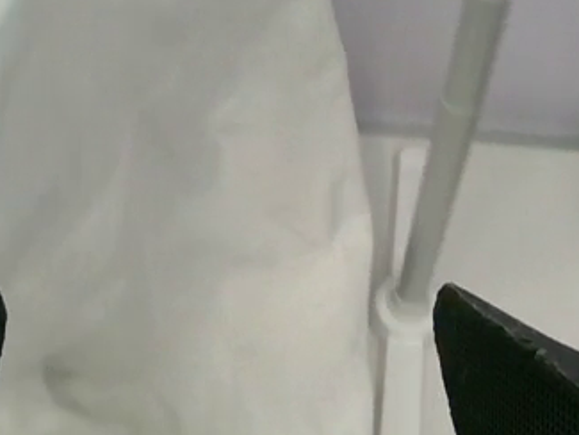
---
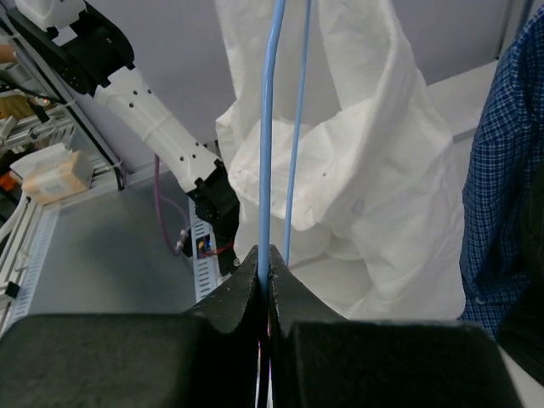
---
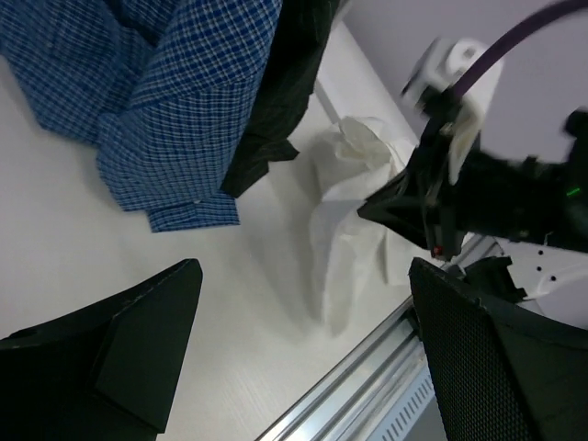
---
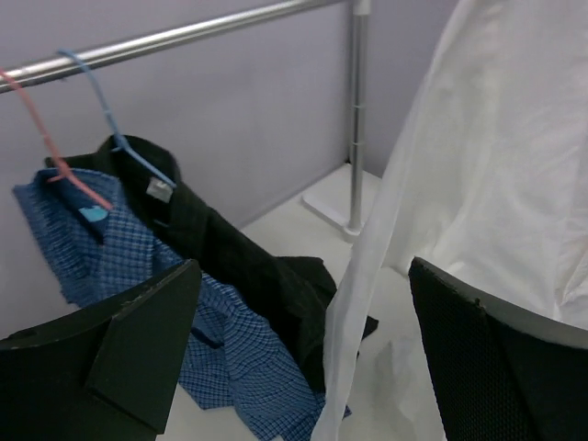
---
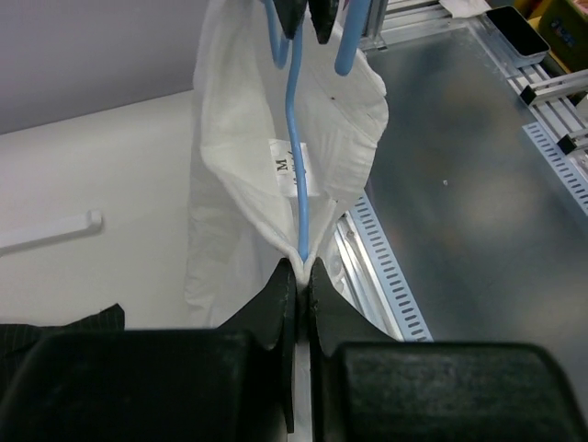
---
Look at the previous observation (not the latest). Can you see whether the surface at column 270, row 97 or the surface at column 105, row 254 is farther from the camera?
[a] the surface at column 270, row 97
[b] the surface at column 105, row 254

[a] the surface at column 270, row 97

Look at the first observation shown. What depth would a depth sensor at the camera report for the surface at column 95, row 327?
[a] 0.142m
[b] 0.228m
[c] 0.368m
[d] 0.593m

[c] 0.368m

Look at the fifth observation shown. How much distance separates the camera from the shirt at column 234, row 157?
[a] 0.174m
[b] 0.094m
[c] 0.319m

[a] 0.174m

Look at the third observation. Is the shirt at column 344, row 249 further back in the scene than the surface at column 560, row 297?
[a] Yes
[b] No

[b] No

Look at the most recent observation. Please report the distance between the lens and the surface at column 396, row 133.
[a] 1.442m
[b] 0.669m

[b] 0.669m

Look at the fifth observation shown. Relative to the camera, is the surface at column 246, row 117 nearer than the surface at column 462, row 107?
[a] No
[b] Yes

[b] Yes

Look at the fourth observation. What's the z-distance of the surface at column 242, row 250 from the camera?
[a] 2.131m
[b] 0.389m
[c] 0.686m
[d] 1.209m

[b] 0.389m

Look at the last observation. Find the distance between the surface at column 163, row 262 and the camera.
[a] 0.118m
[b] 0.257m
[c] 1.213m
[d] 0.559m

[d] 0.559m

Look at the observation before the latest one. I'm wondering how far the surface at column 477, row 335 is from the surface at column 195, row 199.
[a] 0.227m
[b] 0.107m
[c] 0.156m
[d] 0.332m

[d] 0.332m

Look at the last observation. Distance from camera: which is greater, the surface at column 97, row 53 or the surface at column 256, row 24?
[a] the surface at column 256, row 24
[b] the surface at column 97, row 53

[b] the surface at column 97, row 53

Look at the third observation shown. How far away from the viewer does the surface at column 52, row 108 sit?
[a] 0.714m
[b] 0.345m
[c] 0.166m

[b] 0.345m

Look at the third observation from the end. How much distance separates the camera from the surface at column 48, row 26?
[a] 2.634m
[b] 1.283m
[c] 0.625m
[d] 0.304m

[d] 0.304m

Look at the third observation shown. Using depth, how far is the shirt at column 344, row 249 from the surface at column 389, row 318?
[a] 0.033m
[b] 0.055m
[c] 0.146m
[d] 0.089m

[c] 0.146m

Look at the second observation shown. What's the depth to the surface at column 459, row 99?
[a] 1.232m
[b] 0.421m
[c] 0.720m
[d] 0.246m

[c] 0.720m

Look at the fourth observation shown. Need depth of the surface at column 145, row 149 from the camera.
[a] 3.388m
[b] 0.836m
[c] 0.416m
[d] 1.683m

[c] 0.416m

